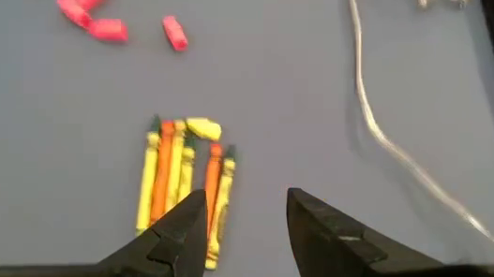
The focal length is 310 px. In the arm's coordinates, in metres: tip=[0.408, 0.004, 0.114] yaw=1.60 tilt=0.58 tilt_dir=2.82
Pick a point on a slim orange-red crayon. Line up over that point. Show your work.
Slim orange-red crayon: pixel (167, 130)
Where the gripper would land: (196, 210)
Gap right in the image ≈ -0.023 m
Gap up in the image ≈ 0.057 m
Image right, in the arm's axes = (cos(yaw), sin(yaw)) = (cos(1.60), sin(1.60)) = (-0.029, 1.000)
Image up, in the arm's axes = (-sin(yaw), cos(yaw)) = (-1.000, -0.029)
Move = gap right × image right + gap up × image up = -0.023 × (-0.029, 1.000) + 0.057 × (-1.000, -0.029) = (-0.056, -0.025) m
Goal = tip + move = (0.408, 0.004) + (-0.056, -0.025) = (0.352, -0.021) m
Distance to move = √((-0.056)² + (-0.025)²) = 0.061 m
Lined up before moving (within 0.02 m)? 0.061 ≥ 0.02, so no
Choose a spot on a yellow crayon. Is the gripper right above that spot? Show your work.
Yellow crayon: pixel (219, 218)
Where the gripper would land: (196, 210)
Gap right in the image ≈ 0.017 m
Gap up in the image ≈ -0.006 m
Image right, in the arm's axes = (cos(yaw), sin(yaw)) = (cos(1.60), sin(1.60)) = (-0.029, 1.000)
Image up, in the arm's axes = (-sin(yaw), cos(yaw)) = (-1.000, -0.029)
Move = gap right × image right + gap up × image up = 0.017 × (-0.029, 1.000) + (-0.006) × (-1.000, -0.029) = (0.006, 0.017) m
Goal = tip + move = (0.408, 0.004) + (0.006, 0.017) = (0.414, 0.021) m
Distance to move = √(0.006² + 0.017²) = 0.018 m
Lined up (within 0.02 m)? 0.018 < 0.02, so yes
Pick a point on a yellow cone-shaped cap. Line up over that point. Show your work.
Yellow cone-shaped cap: pixel (204, 127)
Where the gripper would land: (196, 210)
Gap right in the image ≈ 0.005 m
Gap up in the image ≈ 0.060 m
Image right, in the arm's axes = (cos(yaw), sin(yaw)) = (cos(1.60), sin(1.60)) = (-0.029, 1.000)
Image up, in the arm's axes = (-sin(yaw), cos(yaw)) = (-1.000, -0.029)
Move = gap right × image right + gap up × image up = 0.005 × (-0.029, 1.000) + 0.060 × (-1.000, -0.029) = (-0.060, 0.003) m
Goal = tip + move = (0.408, 0.004) + (-0.060, 0.003) = (0.348, 0.007) m
Distance to move = √((-0.060)² + 0.003²) = 0.060 m
Lined up before moving (within 0.02 m)? 0.060 ≥ 0.02, so no
